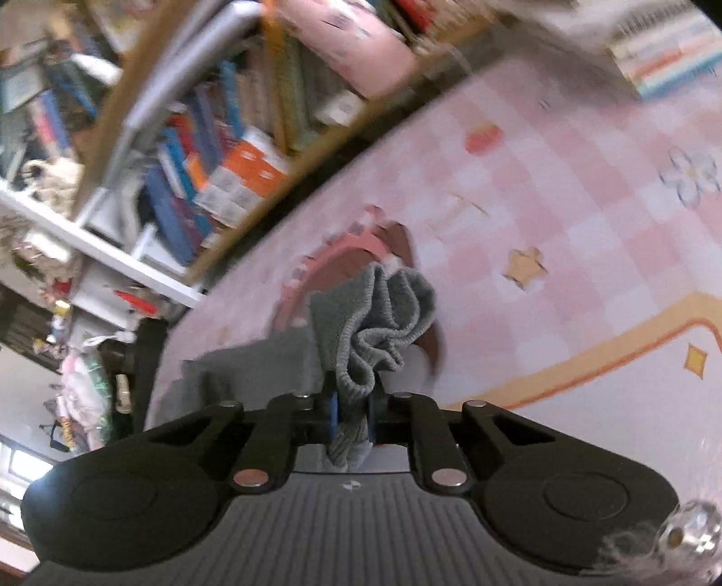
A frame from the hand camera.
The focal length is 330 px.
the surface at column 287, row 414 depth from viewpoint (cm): 8
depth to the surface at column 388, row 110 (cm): 37
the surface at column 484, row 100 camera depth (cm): 27
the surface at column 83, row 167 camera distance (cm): 40
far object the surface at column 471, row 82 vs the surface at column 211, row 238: surface at column 211, row 238
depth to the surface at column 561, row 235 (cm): 16
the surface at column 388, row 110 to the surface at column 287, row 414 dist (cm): 40
